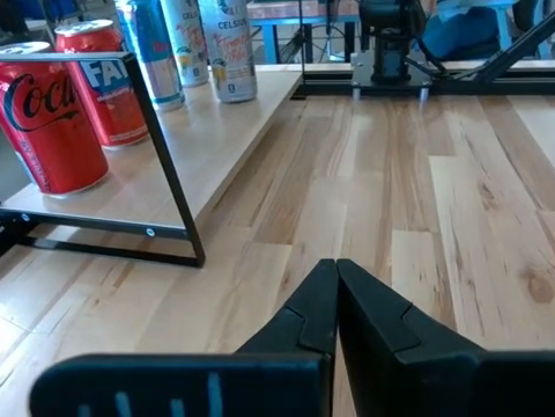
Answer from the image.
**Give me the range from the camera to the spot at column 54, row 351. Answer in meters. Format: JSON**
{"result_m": 0.278}

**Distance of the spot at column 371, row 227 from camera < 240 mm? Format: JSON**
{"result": false}

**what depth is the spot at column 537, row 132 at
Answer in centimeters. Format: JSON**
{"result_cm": 46.2}

